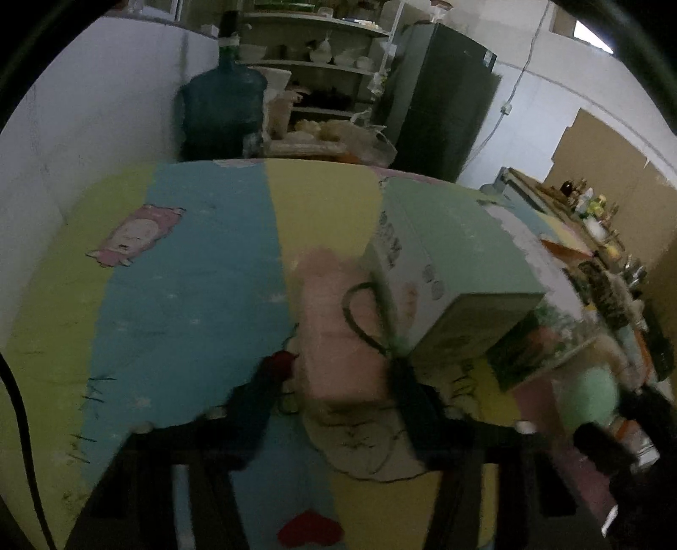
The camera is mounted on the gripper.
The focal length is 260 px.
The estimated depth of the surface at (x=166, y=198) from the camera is 19.2 centimetres.
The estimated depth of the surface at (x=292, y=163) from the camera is 26.4 centimetres.
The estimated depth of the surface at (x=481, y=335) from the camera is 11.3 centimetres.
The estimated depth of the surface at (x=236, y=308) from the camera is 13.8 centimetres.
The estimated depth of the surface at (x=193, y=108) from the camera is 50.7 centimetres.
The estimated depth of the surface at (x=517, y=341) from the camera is 11.5 centimetres.
